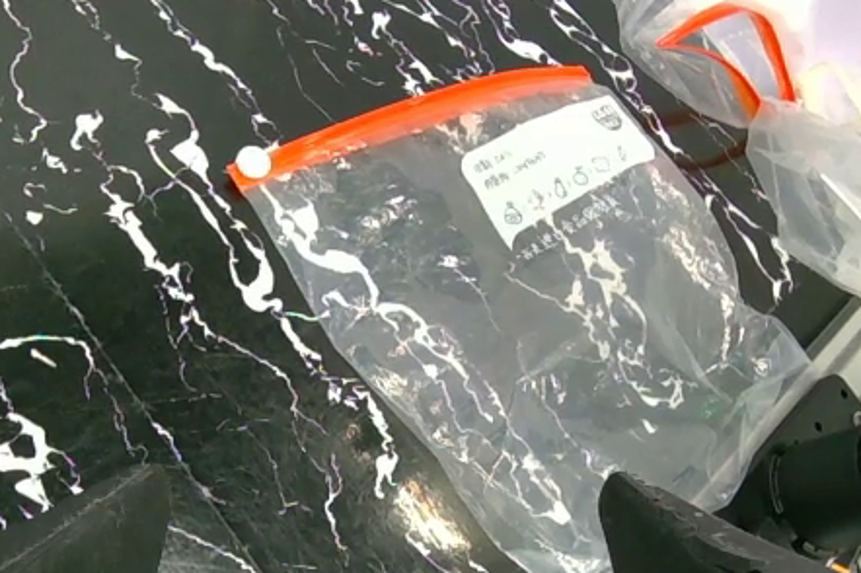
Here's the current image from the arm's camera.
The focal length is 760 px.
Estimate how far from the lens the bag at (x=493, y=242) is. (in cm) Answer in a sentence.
In this image, the depth of the bag at (x=493, y=242) is roughly 42.4 centimeters.
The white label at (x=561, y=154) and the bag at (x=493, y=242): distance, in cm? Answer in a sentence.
Between the white label at (x=561, y=154) and the bag at (x=493, y=242), the distance is 6.7 centimeters.
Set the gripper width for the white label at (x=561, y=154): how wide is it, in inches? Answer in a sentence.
Width-wise, the white label at (x=561, y=154) comes in at 2.1 inches.
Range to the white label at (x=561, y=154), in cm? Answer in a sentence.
The distance from the camera to the white label at (x=561, y=154) is 43.3 centimeters.
